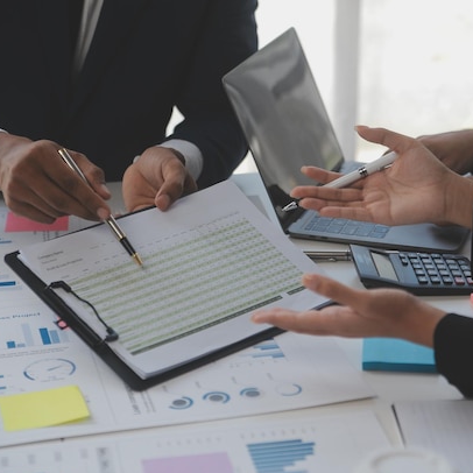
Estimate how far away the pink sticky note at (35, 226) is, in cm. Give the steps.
Opposite edges: (5, 221), (69, 221)
Real size across the line of sight: about 10.9 cm
Size in pixels = 69 - 5 = 64 px
Focal length: about 870 px
Distance from the camera = focal length * real size / size in pixels = 870 * 10.9 / 64 = 148.2 cm
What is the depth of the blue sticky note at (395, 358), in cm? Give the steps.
Opposite edges: (361, 354), (434, 357)
Real size across the line of sight: about 9.0 cm
Size in pixels = sqrt((434 - 361)^2 + (357 - 354)^2) = 73 px
Distance from the camera = focal length * real size / size in pixels = 870 * 9.0 / 73 = 107.3 cm
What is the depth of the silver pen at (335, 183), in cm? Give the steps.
Opposite edges: (283, 211), (397, 154)
Real size across the line of sight: about 20.1 cm
Size in pixels = sqrt((397 - 283)^2 + (211 - 154)^2) = 127 px
Distance from the camera = focal length * real size / size in pixels = 870 * 20.1 / 127 = 137.7 cm
